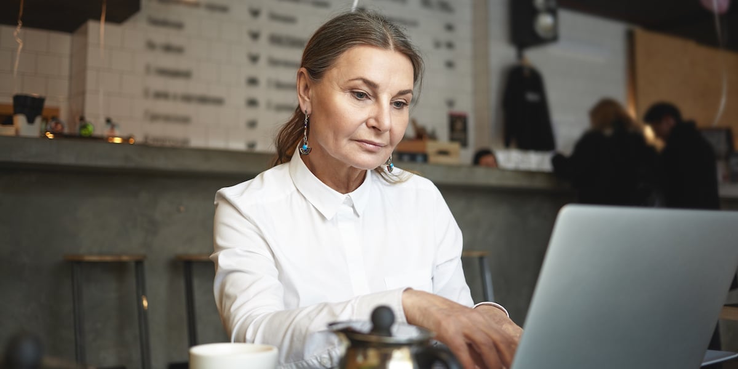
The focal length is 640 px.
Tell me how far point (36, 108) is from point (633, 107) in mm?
6184

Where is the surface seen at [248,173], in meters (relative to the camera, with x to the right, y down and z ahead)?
(-0.55, -0.05, 2.90)

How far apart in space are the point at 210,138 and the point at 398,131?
3.99m

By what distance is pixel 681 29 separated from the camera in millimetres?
7164

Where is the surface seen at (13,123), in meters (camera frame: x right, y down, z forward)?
(-1.50, -0.26, 2.72)

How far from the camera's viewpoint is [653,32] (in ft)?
23.9

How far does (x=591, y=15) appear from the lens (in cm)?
695

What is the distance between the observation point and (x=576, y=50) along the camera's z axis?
681 centimetres

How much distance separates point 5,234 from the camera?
8.74ft

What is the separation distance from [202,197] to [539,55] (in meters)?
4.50

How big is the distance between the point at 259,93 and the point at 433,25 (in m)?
1.93

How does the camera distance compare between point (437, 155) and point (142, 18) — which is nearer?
point (437, 155)

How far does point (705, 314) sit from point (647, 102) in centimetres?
685

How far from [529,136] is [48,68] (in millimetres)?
4037

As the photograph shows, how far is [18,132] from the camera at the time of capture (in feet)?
8.86

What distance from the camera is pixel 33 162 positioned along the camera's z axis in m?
2.47

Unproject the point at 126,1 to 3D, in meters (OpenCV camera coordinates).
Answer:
(-1.48, -1.12, 3.94)

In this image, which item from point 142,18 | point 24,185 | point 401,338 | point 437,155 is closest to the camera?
point 401,338

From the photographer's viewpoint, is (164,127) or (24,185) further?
(164,127)

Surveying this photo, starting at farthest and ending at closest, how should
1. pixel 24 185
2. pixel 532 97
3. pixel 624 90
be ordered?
pixel 624 90
pixel 532 97
pixel 24 185

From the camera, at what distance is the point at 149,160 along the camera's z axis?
2670 millimetres

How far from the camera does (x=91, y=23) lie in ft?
14.4

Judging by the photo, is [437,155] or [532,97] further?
[532,97]
